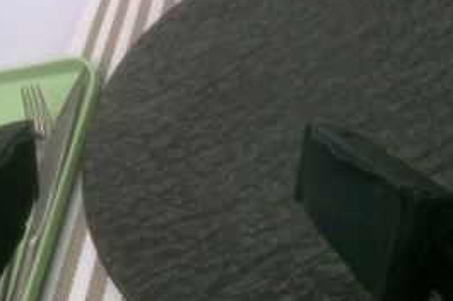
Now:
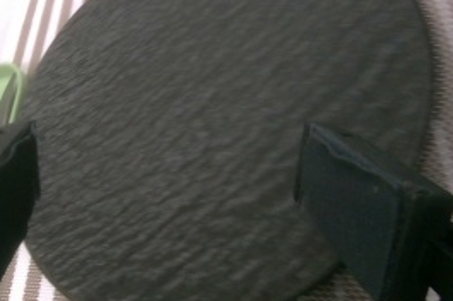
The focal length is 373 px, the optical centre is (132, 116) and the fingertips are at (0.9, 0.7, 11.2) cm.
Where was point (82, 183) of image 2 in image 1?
[163, 198]
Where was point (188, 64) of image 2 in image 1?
[292, 87]
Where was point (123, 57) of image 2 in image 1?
[214, 69]
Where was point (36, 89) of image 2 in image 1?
[114, 91]
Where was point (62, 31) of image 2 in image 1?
[146, 33]
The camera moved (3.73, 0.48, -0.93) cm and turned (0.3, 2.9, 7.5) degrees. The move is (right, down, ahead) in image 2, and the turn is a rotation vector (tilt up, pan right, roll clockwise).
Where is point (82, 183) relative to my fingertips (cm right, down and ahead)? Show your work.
Match in image 1: (163, 198)
Lens distortion: small
Without the rotation = (163, 198) rotated by (-0.3, -2.9, -7.5) degrees = (155, 196)
Shift in x = 155 - 82 = 73 px
Pixels from centre = 155 - 132 = 23 px
Depth = (focal length × move right - pixels from centre × move ahead) / shift = (373 × 3.73 - 23 × (-0.93)) / 73 = (1391.29 - (-21.39)) / 73 = 1412.68 / 73 = 19.4 cm
Right of the camera = (x - centre x) × depth / focal length = (82 - 132) × 19.4 / 373 = -2.6 cm
Down from the camera = (y - centre y) × depth / focal length = (183 - 116) × 19.4 / 373 = 3.5 cm
Offset = (right, down, depth) - fingertips = (-2.6, 3.5, 19.4) - (0.9, 0.7, 11.2) = (-3.5, 2.8, 8.2) cm
Between the fingers? no
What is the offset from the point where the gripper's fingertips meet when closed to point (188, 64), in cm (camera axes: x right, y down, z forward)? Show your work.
Match in image 1: (292, 87)
Lens distortion: small
Without the rotation = (292, 87) rotated by (-0.3, -2.9, -7.5) degrees = (265, 71)
Shift in x = 265 - 188 = 77 px
Pixels from centre = 265 - 132 = 133 px
Depth = (focal length × move right - pixels from centre × move ahead) / shift = (373 × 3.73 - 133 × (-0.93)) / 77 = (1391.29 - (-123.69)) / 77 = 1514.98 / 77 = 19.7 cm
Right of the camera = (x - centre x) × depth / focal length = (188 - 132) × 19.7 / 373 = 3.0 cm
Down from the camera = (y - centre y) × depth / focal length = (64 - 116) × 19.7 / 373 = -2.7 cm
Offset = (right, down, depth) - fingertips = (3.0, -2.7, 19.7) - (0.9, 0.7, 11.2) = (2.1, -3.4, 8.5) cm
Between the fingers? no
